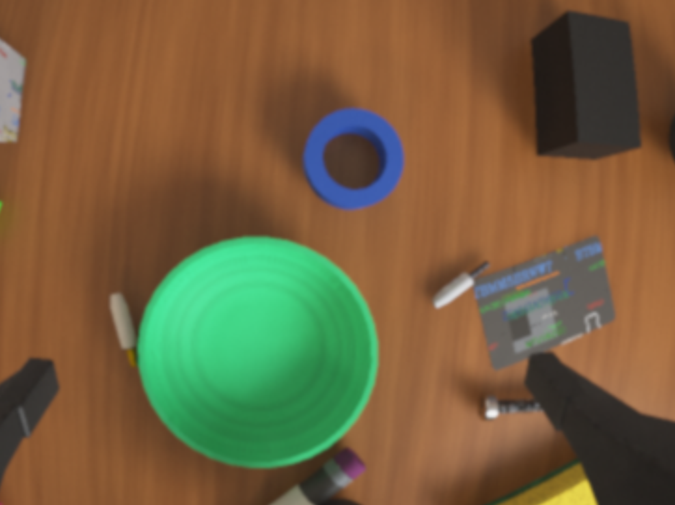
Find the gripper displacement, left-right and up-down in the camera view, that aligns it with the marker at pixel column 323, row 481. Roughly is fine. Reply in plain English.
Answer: I'd say 1 in right and 6 in down.
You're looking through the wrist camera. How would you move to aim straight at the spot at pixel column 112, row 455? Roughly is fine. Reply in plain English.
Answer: Go 4 in left and 6 in down.
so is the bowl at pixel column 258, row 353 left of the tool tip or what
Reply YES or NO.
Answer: YES
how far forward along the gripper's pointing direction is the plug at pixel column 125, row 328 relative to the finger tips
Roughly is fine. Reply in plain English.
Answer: About 6 in along the axis.
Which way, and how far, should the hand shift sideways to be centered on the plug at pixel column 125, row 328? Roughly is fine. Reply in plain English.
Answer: It comes to 3 in left.
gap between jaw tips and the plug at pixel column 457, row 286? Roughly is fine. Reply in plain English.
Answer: About 7 in.
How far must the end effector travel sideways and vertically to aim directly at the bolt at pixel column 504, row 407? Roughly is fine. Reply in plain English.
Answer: 5 in right and 5 in down in the gripper frame.
